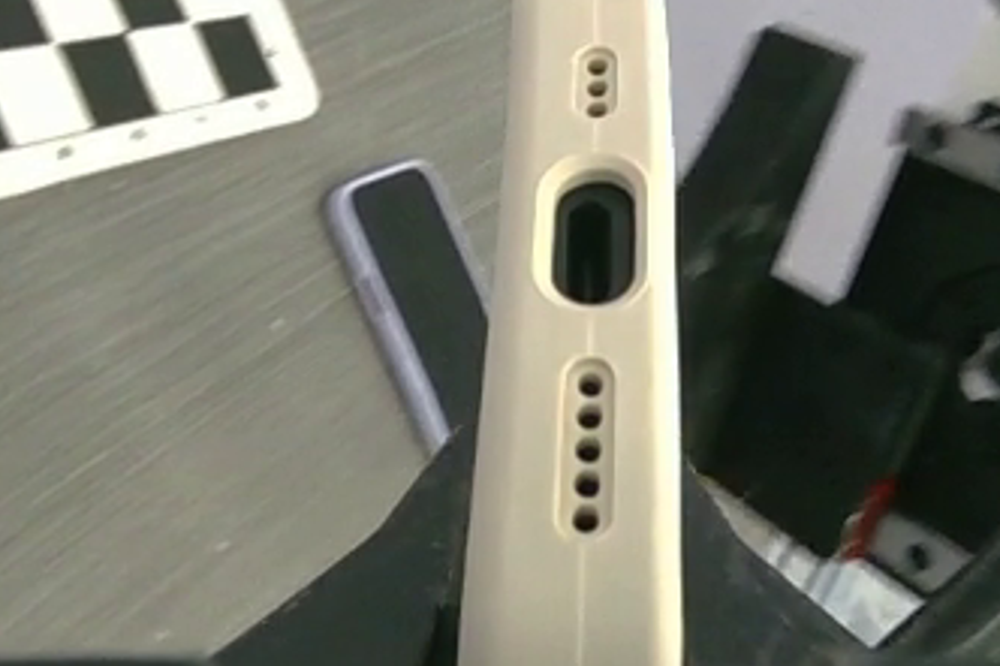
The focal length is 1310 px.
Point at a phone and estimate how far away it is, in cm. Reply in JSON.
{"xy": [570, 559], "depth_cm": 8.3}
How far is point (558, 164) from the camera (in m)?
0.104
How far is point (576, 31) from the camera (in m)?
0.112
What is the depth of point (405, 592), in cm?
9.1
